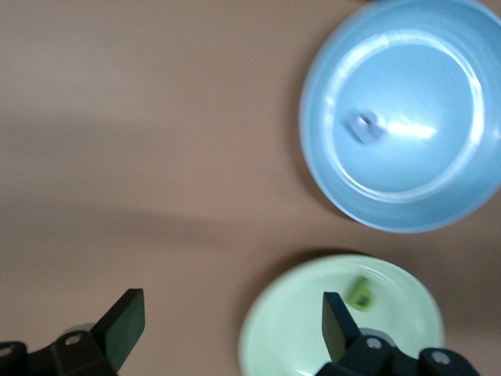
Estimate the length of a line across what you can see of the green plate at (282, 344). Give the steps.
Physical span ≈ 18.6 cm
Edge pixels: (242, 329), (431, 296)
Apparent span = √((431 - 242)² + (329 - 296)²) = 192 px
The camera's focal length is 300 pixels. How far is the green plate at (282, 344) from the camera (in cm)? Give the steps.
Distance = focal length · physical span / apparent span = 300 · 18.6 / 192 = 29.1 cm
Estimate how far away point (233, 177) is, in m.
0.277
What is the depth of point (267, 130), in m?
0.270
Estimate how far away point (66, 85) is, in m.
0.254
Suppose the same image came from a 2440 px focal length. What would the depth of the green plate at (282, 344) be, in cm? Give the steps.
Distance = focal length · physical span / apparent span = 2440 · 18.6 / 192 = 236.4 cm
